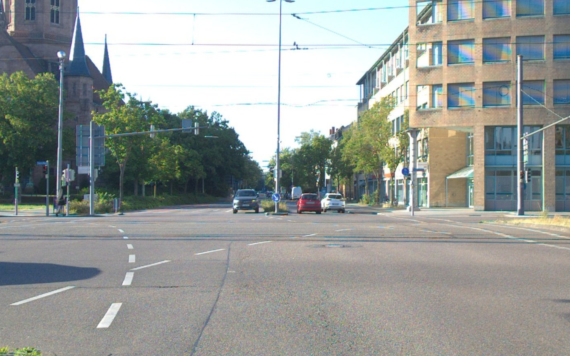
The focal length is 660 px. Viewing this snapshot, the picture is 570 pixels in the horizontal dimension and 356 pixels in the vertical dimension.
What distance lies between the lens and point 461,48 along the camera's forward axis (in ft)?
183

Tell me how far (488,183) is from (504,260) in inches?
1752

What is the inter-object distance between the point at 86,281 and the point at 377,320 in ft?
17.1

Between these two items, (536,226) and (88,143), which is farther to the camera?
(88,143)

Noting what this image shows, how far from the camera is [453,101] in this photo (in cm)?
5602

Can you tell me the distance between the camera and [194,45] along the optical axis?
19.8m

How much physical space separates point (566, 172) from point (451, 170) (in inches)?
452

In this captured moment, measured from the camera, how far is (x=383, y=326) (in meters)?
7.03

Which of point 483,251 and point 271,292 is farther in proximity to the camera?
point 483,251

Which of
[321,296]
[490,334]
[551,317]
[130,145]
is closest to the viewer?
[490,334]

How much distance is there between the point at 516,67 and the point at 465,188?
1563 cm

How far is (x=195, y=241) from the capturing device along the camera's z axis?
60.5 feet

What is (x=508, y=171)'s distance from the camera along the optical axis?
5933cm

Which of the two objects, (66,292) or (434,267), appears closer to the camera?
(66,292)

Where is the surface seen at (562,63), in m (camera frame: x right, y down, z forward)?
(22.70, -8.93, 53.63)

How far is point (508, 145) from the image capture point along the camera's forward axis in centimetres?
5976

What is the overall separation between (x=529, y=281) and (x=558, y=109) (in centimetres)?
4747

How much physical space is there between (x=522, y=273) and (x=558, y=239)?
934 centimetres

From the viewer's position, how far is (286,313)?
7.67 meters

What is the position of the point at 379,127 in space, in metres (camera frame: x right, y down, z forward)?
(9.84, -5.04, 68.13)

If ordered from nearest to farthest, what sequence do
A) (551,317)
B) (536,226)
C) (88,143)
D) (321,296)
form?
(551,317)
(321,296)
(536,226)
(88,143)

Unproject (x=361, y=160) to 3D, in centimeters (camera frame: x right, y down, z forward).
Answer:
(890, -199, 7649)

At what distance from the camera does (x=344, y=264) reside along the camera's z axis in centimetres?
1229
